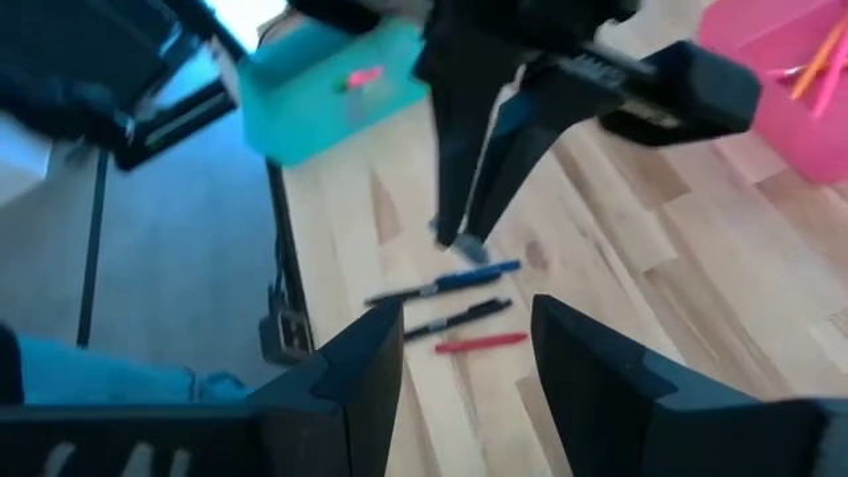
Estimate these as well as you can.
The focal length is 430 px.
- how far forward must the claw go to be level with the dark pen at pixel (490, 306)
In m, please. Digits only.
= 0.263
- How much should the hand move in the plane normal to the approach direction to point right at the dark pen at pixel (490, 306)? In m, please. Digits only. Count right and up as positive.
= (0.045, -0.146)
